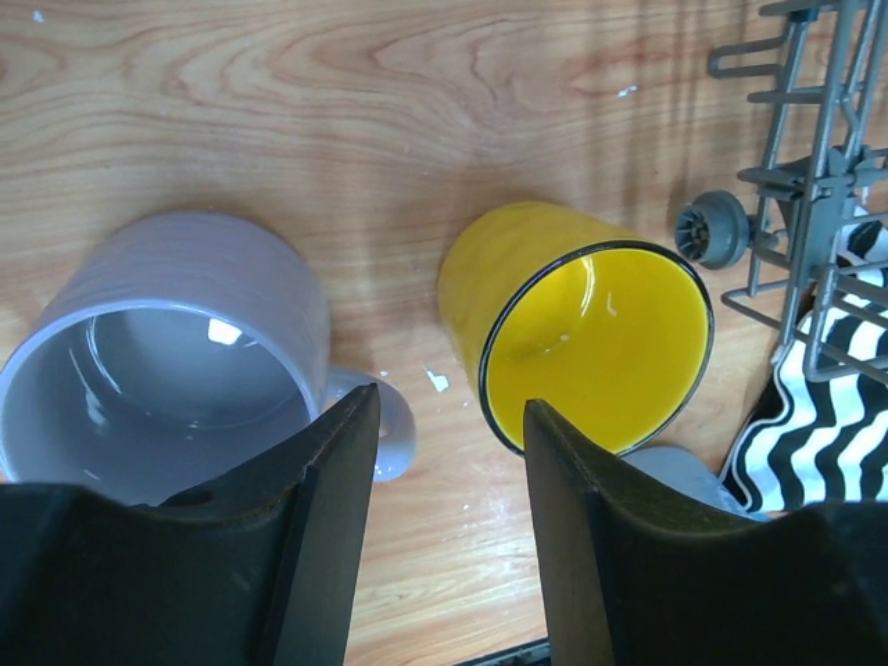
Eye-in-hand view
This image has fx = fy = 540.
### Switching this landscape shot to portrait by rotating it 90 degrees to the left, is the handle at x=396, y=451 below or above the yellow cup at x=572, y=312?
Below.

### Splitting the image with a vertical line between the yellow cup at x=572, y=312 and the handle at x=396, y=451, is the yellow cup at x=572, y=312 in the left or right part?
Right.

